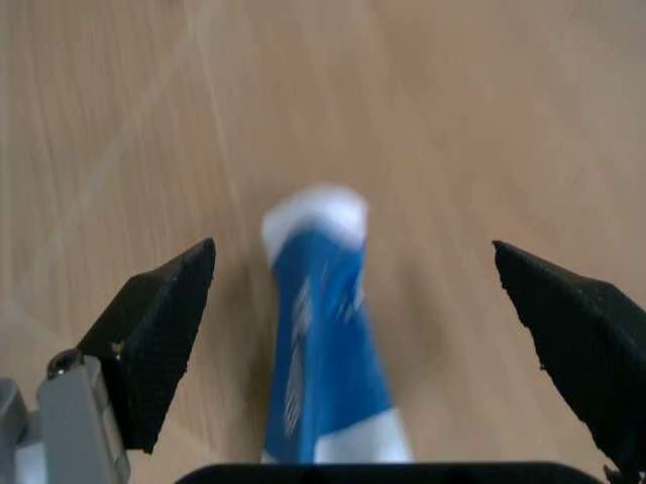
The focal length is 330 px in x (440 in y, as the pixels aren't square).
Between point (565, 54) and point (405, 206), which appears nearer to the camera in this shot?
point (405, 206)

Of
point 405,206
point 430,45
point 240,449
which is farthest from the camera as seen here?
point 430,45

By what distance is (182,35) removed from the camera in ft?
0.869

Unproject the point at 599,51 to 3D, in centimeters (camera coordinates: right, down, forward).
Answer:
(23.9, -12.4, 27.8)

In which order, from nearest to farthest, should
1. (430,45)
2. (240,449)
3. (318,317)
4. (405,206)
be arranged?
1. (318,317)
2. (240,449)
3. (405,206)
4. (430,45)

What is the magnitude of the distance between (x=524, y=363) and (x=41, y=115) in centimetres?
36.0

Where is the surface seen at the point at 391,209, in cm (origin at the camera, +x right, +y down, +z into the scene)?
(5.0, -1.9, 23.0)

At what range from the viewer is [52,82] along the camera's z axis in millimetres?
248

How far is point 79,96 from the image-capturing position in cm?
24.6

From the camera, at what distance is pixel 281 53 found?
0.866 ft

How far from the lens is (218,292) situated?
21.0 cm

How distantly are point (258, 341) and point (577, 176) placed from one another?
250 mm

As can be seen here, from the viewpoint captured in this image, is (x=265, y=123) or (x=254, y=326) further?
(x=265, y=123)

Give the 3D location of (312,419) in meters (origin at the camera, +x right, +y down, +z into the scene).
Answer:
(-0.003, 0.057, 0.142)

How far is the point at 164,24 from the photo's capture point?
268mm

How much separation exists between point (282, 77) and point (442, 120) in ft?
0.418

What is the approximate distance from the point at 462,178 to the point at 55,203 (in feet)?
0.942

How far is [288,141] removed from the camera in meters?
0.242

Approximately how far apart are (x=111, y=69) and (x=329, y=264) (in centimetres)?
22.0

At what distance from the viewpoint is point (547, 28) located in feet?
0.928

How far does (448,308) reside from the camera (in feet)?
0.699

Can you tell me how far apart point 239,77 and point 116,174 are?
0.105 m

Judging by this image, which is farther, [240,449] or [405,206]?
[405,206]
